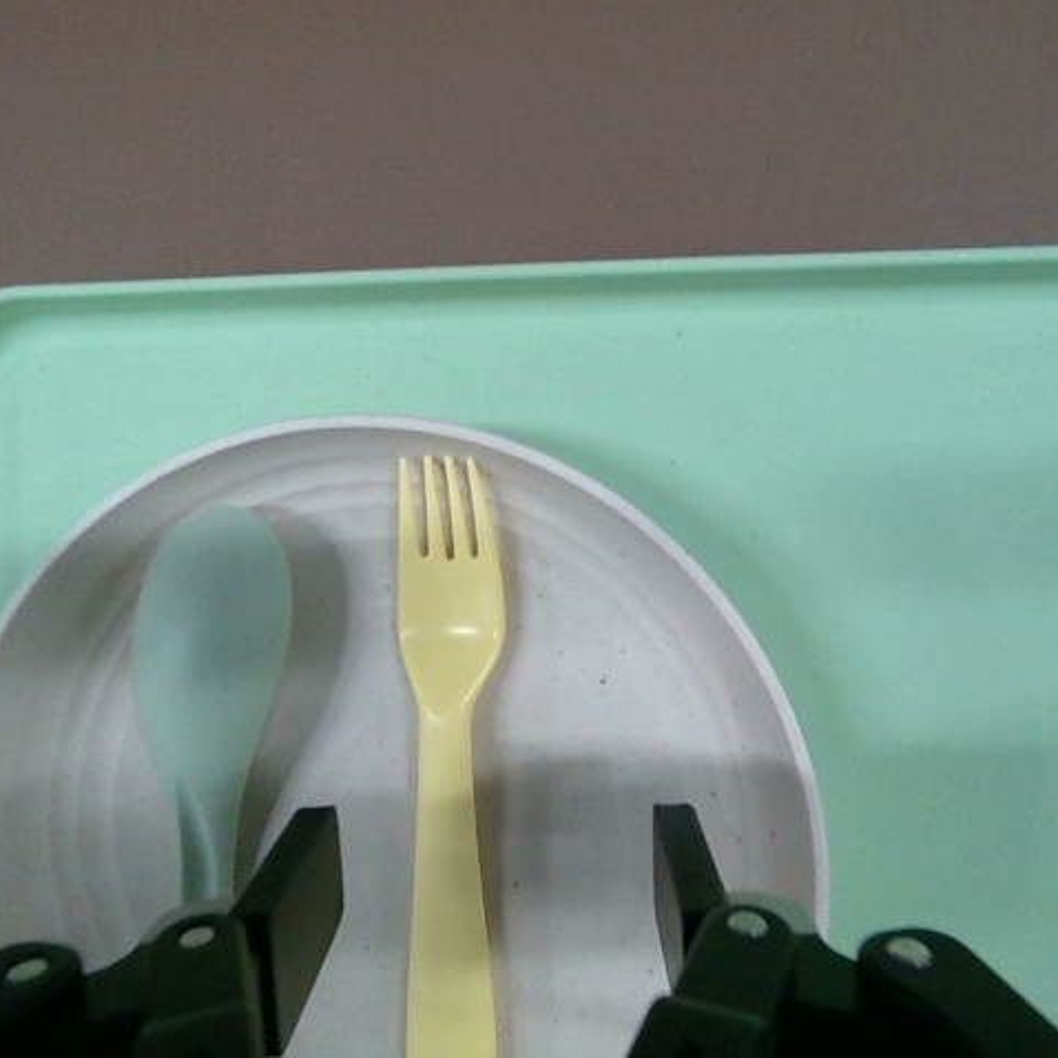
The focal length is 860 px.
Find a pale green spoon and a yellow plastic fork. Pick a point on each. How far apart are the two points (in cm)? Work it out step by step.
Pale green spoon: at (215, 598), depth: about 18.9 cm
Yellow plastic fork: at (450, 569), depth: about 19.7 cm
Offset in the image plane: about 5.2 cm
Depth offset = 19.7 - 18.9 = 0.8 cm
Distance = sqrt(offset in the image plane^2 + depth offset^2) = sqrt(5.2^2 + 0.8^2) = 5.3 cm
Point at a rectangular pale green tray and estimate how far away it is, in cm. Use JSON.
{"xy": [961, 472], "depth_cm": 19.5}
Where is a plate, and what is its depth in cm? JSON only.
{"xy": [631, 698], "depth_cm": 20.2}
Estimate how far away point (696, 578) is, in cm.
17.4
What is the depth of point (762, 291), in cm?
19.9
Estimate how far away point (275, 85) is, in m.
0.214
